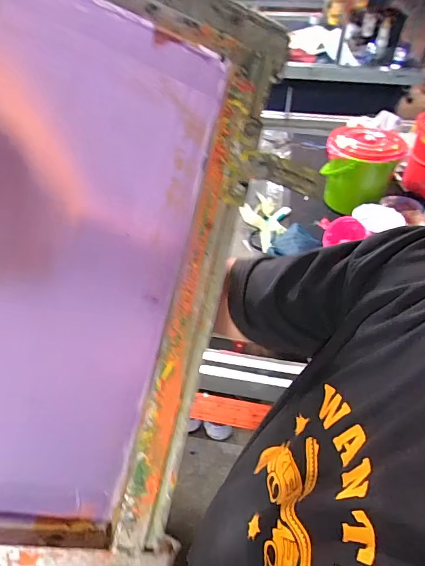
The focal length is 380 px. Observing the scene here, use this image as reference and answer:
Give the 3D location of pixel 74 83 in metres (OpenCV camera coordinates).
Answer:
(-0.123, -0.177, 0.334)

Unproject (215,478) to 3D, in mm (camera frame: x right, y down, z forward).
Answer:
(11, 750, 1446)

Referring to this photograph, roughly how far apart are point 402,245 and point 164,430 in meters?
0.258

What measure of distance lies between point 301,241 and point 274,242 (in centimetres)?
8.0

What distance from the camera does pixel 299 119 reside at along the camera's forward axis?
1690mm

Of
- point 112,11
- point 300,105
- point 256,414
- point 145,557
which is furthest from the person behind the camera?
point 300,105

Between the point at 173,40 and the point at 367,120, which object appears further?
the point at 367,120

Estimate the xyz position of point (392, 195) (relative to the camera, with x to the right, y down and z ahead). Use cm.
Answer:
(59.5, -28.8, 124.2)

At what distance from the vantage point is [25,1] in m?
0.326

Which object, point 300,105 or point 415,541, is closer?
point 415,541

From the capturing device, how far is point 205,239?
33.8 cm

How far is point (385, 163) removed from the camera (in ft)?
3.420

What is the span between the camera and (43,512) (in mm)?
312

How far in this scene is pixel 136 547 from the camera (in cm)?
31.0

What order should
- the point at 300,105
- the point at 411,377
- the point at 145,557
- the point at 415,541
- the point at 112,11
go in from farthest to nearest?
1. the point at 300,105
2. the point at 112,11
3. the point at 145,557
4. the point at 411,377
5. the point at 415,541

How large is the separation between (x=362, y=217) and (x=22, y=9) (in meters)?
0.989

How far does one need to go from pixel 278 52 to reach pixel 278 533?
427 millimetres

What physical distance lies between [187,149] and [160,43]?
104 mm

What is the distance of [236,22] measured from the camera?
1.160 feet

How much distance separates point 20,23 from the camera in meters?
0.325

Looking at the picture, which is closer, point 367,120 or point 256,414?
point 256,414

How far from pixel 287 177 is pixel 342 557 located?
292mm

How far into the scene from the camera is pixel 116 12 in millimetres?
346
